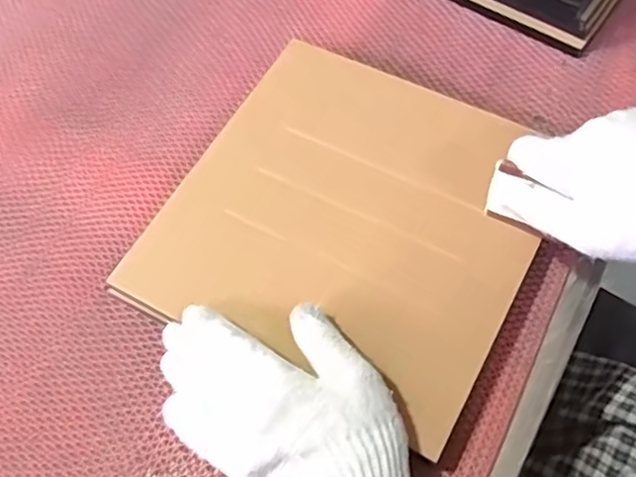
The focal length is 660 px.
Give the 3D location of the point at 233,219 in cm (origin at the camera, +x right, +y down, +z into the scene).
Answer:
(-5.8, -1.3, 46.2)

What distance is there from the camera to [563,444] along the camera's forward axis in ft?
1.645

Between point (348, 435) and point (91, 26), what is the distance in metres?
0.435

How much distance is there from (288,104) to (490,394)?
0.834 feet

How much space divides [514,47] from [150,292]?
34.7 centimetres

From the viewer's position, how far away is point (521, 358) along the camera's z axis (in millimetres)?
420

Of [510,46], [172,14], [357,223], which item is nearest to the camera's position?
[357,223]

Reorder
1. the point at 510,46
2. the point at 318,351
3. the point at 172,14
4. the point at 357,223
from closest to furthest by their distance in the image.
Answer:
1. the point at 318,351
2. the point at 357,223
3. the point at 510,46
4. the point at 172,14

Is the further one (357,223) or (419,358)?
(357,223)

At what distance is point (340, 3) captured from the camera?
58.0 cm

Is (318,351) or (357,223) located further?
(357,223)

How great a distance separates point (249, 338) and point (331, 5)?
0.330 m

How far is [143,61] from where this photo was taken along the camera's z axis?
56.6cm

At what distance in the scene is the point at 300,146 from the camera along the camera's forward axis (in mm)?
484

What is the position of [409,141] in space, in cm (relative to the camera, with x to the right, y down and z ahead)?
(6.7, -7.1, 47.3)

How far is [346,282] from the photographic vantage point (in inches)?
16.94

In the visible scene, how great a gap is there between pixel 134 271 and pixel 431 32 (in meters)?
0.314

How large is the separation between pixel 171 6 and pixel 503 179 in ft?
1.167

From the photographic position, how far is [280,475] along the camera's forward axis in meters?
0.362

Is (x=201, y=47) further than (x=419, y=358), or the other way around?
(x=201, y=47)

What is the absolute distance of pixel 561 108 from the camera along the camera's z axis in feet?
1.652

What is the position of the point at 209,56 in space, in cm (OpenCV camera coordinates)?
(-9.2, -15.5, 56.5)

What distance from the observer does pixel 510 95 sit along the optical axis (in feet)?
1.699
